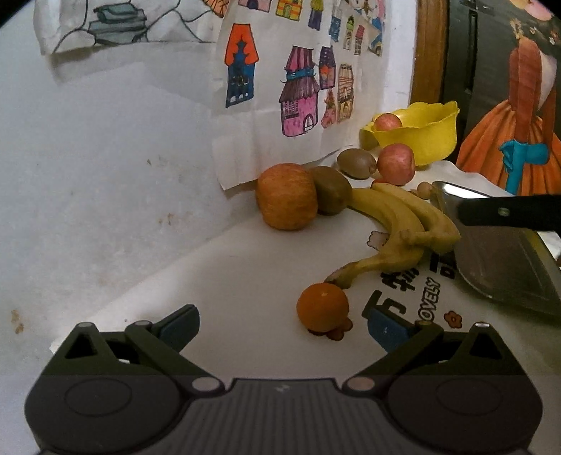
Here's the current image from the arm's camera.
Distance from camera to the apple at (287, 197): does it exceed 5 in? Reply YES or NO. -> YES
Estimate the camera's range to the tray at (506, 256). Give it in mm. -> That's 250 mm.
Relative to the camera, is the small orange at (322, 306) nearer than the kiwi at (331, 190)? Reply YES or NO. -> YES
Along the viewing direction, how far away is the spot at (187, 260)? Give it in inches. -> About 8.5 in.
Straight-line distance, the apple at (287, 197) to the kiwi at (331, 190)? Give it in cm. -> About 6.2 cm.
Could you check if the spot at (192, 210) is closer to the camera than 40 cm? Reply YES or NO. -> YES
